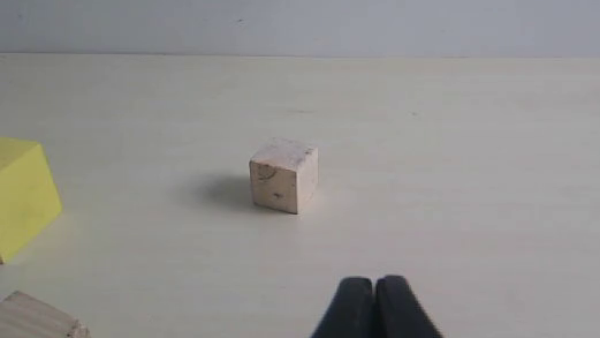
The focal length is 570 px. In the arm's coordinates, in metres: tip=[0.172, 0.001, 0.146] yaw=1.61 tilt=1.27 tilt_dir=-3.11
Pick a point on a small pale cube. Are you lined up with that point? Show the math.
Small pale cube: at (282, 173)
Where the gripper would land if it went straight down: below the image
Offset right in the image ≈ -0.056 m
Offset up in the image ≈ 0.252 m
Image right, in the arm's axes = (cos(yaw), sin(yaw)) = (cos(1.61), sin(1.61)) = (-0.039, 0.999)
Image up, in the arm's axes = (-sin(yaw), cos(yaw)) = (-0.999, -0.039)
Move = offset right × image right + offset up × image up = -0.056 × (-0.039, 0.999) + 0.252 × (-0.999, -0.039) = (-0.250, -0.066) m
New position = tip + move = (0.172, 0.001) + (-0.250, -0.066) = (-0.078, -0.065) m
Length of the move = √((-0.250)² + (-0.066)²) = 0.259 m
Lined up (within 0.02 m)? 0.259 ≥ 0.02, so no
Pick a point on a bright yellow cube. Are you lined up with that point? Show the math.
Bright yellow cube: at (24, 194)
Where the gripper would land if it went straight down: below the image
Offset right in the image ≈ -0.229 m
Offset up in the image ≈ 0.225 m
Image right, in the arm's axes = (cos(yaw), sin(yaw)) = (cos(1.61), sin(1.61)) = (-0.039, 0.999)
Image up, in the arm's axes = (-sin(yaw), cos(yaw)) = (-0.999, -0.039)
Move = offset right × image right + offset up × image up = -0.229 × (-0.039, 0.999) + 0.225 × (-0.999, -0.039) = (-0.216, -0.238) m
New position = tip + move = (0.172, 0.001) + (-0.216, -0.238) = (-0.044, -0.237) m
Length of the move = √((-0.216)² + (-0.238)²) = 0.321 m
Lined up (within 0.02 m)? 0.321 ≥ 0.02, so no
